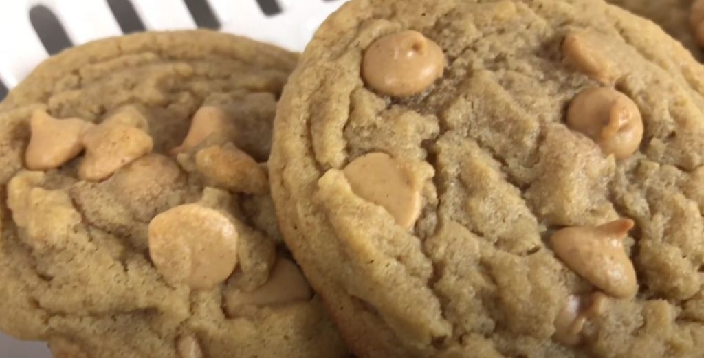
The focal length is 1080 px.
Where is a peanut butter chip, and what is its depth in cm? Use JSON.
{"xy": [194, 245], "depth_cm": 11.9}
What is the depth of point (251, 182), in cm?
12.5
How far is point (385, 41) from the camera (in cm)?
12.2
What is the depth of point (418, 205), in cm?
11.6
